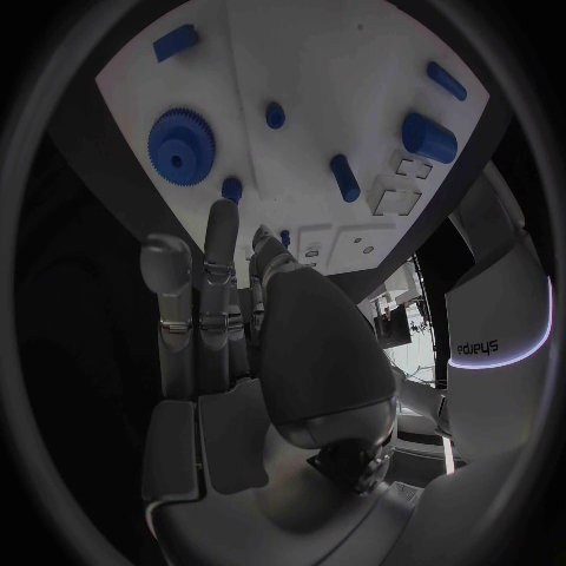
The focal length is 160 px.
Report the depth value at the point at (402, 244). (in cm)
29 centimetres
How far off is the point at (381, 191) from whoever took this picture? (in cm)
16 centimetres
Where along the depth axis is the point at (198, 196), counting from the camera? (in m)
0.16 metres
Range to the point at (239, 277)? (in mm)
338 millimetres
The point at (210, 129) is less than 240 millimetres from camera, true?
Yes
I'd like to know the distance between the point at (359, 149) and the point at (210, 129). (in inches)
5 inches
